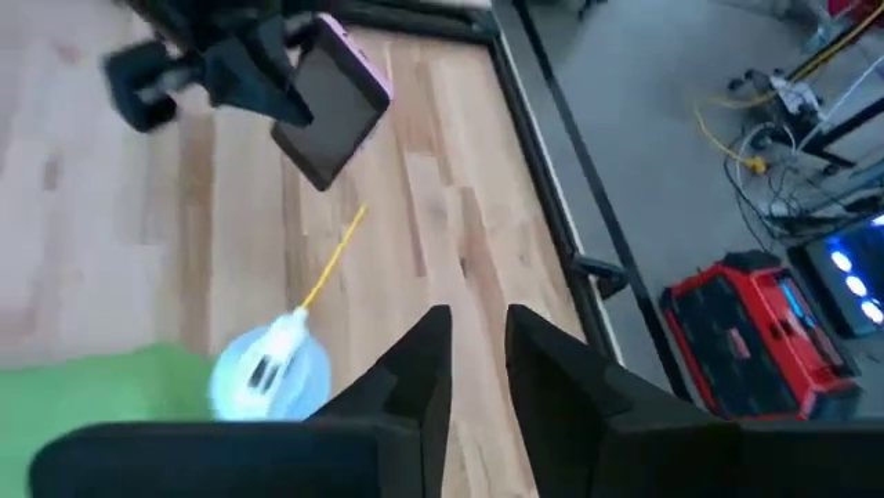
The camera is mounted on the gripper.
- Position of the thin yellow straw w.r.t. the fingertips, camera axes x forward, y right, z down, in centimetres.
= (41.0, -10.6, -5.0)
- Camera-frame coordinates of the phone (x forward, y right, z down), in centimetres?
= (34.9, -6.7, -10.9)
